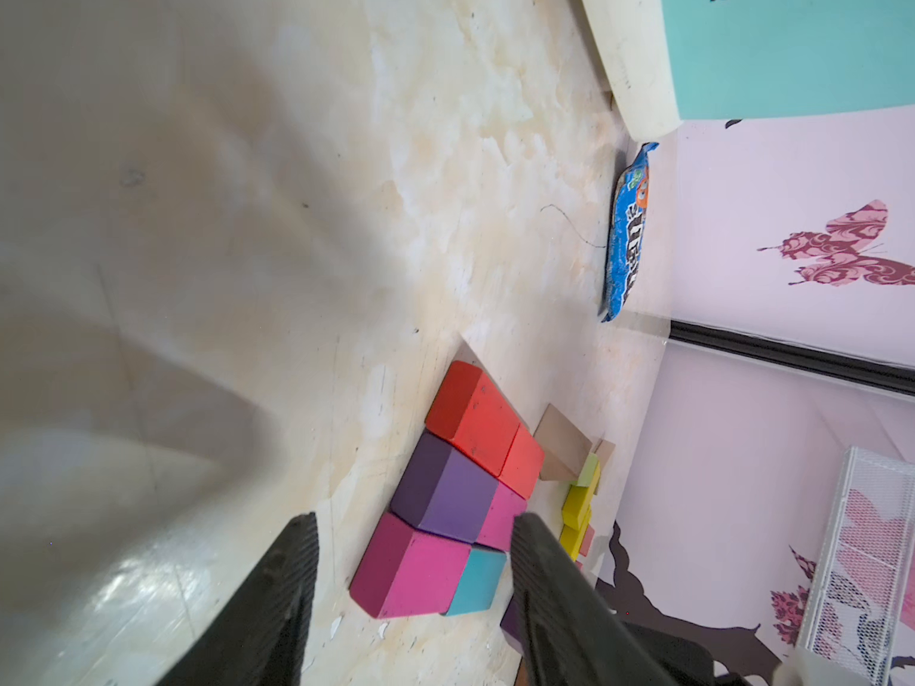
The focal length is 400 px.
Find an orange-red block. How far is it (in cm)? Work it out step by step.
Location: (471, 418)
Opposite edges: (455, 447), (497, 389)
Size in the image = √((497 - 455)² + (447 - 389)²) = 72 px
Physical size ≈ 3.0 cm
Depth = focal length · physical size / size in the image = 400 · 3.0 / 72 = 16.7 cm
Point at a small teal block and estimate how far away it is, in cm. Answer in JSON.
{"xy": [479, 583], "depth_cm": 20.3}
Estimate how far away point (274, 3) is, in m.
0.083
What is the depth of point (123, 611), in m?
0.084
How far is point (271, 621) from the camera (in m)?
0.073
